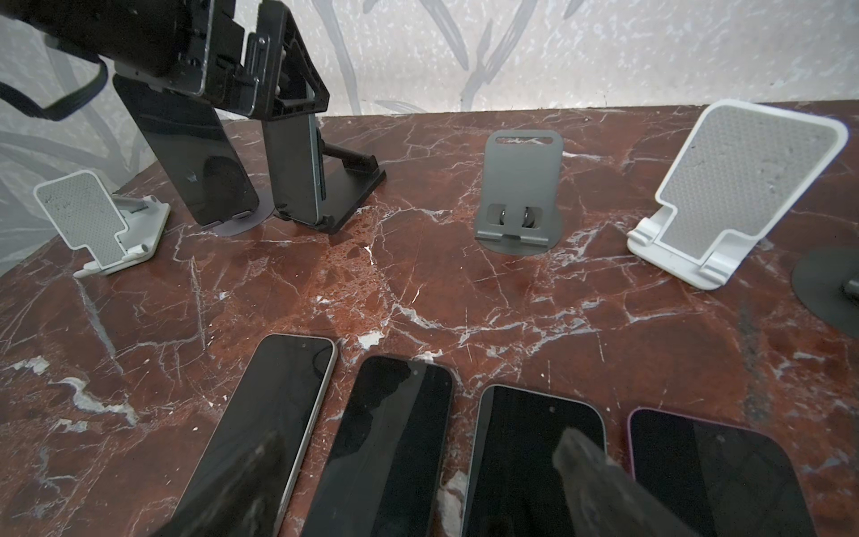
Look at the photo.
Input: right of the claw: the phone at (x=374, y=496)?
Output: no
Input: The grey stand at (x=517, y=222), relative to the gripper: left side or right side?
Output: right
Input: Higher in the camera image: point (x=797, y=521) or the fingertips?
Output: the fingertips
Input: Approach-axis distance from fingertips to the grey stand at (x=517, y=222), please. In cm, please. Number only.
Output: 17.8
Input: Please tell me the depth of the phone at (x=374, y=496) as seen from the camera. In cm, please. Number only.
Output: 17.6
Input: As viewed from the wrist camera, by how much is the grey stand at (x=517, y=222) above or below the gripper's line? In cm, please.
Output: up 0.8
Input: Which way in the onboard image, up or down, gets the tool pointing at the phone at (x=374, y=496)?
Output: down
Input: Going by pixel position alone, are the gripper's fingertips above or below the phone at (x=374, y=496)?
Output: above
